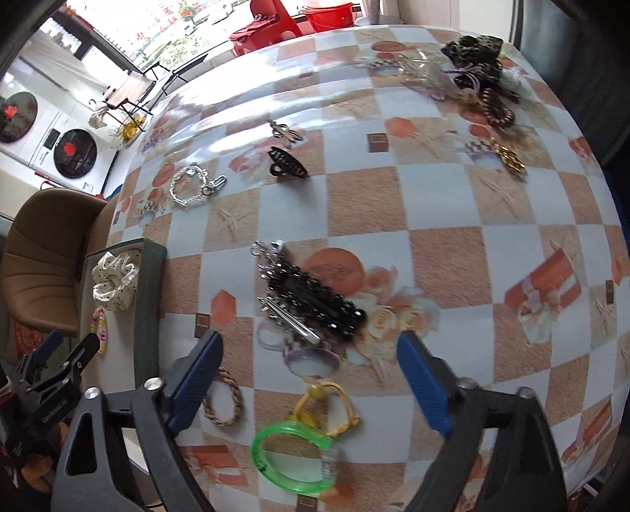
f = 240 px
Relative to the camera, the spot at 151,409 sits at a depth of 0.055m.
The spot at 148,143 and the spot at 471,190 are 0.522m apart.
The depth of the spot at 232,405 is 0.190m.
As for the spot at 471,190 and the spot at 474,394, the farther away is the spot at 471,190.
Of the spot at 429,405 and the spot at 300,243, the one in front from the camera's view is the spot at 429,405.
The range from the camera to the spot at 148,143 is 0.350m.
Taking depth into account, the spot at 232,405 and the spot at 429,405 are 0.181m apart.
